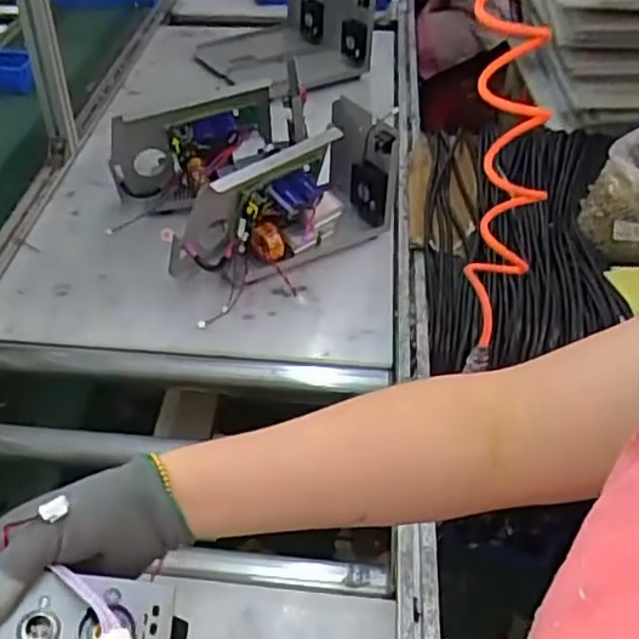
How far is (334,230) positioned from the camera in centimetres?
114.1

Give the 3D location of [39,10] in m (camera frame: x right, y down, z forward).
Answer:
(-0.438, -0.480, 1.139)

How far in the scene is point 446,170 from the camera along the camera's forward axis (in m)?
1.309

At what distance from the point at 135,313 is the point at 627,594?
864 mm

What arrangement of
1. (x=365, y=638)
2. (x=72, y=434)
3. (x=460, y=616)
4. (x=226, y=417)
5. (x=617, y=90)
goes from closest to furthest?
1. (x=365, y=638)
2. (x=460, y=616)
3. (x=72, y=434)
4. (x=226, y=417)
5. (x=617, y=90)

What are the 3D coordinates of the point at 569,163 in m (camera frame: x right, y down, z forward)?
(0.455, -0.284, 1.402)

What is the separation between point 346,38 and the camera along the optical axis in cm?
163.3

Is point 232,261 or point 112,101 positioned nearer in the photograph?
point 232,261

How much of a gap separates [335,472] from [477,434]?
0.084 meters

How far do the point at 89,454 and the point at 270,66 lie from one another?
41.81 inches

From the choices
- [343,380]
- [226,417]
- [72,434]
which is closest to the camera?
[72,434]

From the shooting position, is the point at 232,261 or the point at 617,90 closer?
the point at 232,261

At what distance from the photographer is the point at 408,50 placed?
1712 millimetres

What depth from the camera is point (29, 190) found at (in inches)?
47.53

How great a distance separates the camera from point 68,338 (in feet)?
3.251

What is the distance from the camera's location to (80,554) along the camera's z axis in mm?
386

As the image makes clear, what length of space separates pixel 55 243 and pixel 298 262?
1.254ft

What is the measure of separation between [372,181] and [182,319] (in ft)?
1.254

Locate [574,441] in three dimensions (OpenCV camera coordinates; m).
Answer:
(0.133, 0.065, 0.389)

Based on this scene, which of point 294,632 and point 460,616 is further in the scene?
point 460,616

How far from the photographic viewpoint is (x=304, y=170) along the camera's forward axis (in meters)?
1.065

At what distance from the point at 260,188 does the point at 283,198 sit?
3.4 centimetres

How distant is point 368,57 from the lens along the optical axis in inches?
66.17
